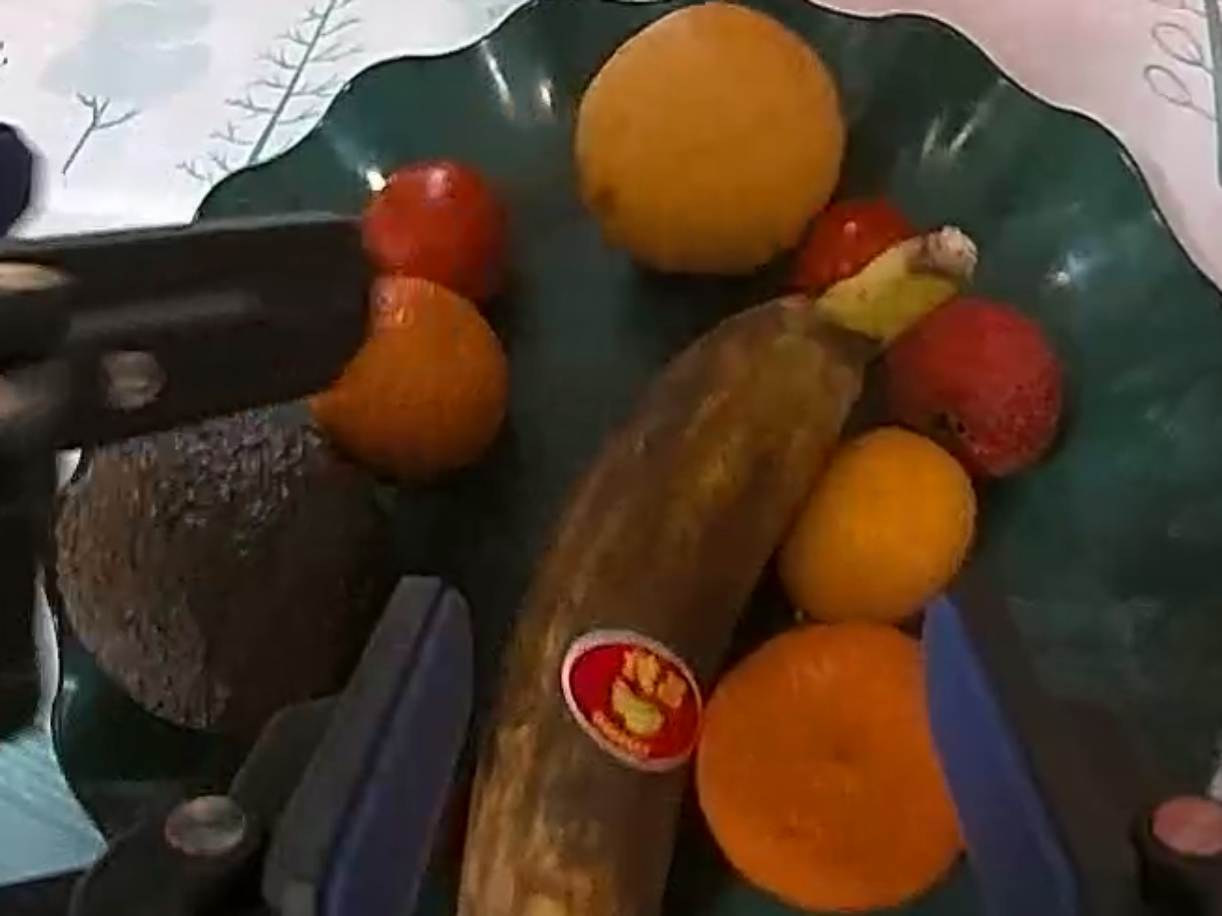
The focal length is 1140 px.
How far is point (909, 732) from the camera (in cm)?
15.6
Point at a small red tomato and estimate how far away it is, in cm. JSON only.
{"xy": [435, 215], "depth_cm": 23.4}
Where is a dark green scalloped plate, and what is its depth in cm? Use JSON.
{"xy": [1131, 553], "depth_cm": 18.6}
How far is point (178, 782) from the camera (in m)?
0.192
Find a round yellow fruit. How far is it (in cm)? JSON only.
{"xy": [706, 131], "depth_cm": 20.8}
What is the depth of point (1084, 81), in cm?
25.9
